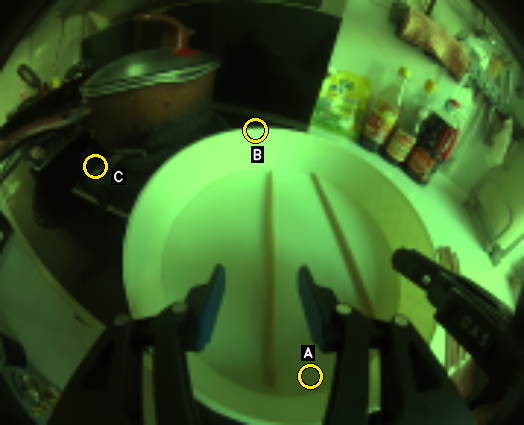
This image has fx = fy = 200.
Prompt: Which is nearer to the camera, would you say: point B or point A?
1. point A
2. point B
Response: 1.

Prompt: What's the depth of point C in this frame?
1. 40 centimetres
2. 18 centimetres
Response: 2.

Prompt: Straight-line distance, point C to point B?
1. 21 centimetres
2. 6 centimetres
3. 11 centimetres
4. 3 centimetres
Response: 1.

